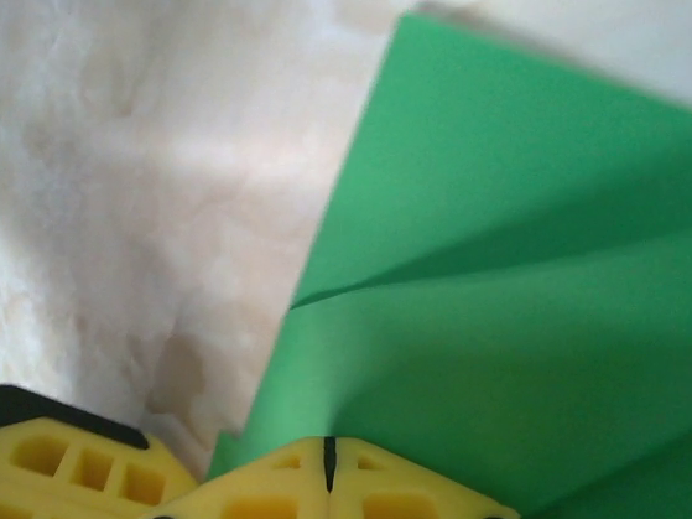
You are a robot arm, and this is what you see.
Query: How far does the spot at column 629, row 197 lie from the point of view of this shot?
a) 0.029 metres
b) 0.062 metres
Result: b
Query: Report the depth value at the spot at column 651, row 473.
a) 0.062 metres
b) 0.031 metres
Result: a
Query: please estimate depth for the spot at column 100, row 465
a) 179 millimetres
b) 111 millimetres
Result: b
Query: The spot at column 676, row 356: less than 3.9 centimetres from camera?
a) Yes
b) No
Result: b
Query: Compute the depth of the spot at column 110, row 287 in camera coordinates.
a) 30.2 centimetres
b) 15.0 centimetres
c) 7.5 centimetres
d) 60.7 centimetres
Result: b
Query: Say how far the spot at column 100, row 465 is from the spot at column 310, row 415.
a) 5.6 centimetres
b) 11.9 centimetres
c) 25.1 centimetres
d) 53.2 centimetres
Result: a
